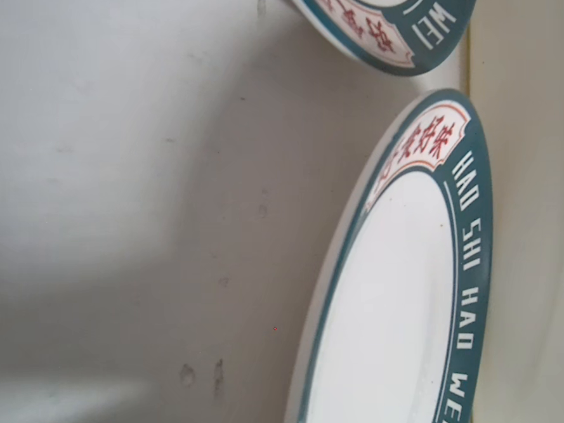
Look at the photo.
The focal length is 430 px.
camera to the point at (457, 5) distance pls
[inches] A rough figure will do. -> 7 in
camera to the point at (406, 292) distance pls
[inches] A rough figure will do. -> 7 in
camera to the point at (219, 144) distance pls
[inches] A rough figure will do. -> 4 in
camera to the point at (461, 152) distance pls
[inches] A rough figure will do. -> 6 in
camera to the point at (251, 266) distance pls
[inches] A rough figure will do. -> 4 in
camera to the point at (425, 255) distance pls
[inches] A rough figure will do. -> 7 in
